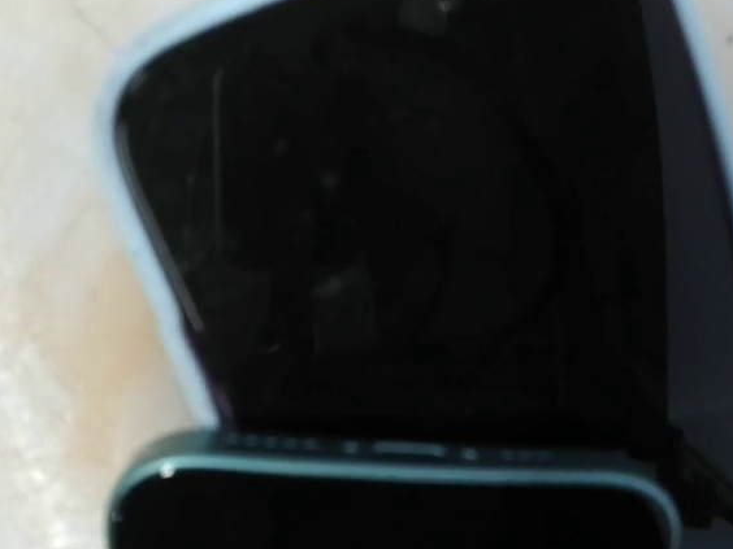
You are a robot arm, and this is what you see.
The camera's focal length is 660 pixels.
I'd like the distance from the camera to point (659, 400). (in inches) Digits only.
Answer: 4.0
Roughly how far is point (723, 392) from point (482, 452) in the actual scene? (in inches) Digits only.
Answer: 2.2
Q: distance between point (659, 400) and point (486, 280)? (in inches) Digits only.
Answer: 1.4
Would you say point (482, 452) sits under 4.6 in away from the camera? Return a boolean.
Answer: true
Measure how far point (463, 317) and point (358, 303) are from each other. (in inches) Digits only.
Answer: 0.6
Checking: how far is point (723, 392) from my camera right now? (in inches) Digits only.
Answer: 4.2
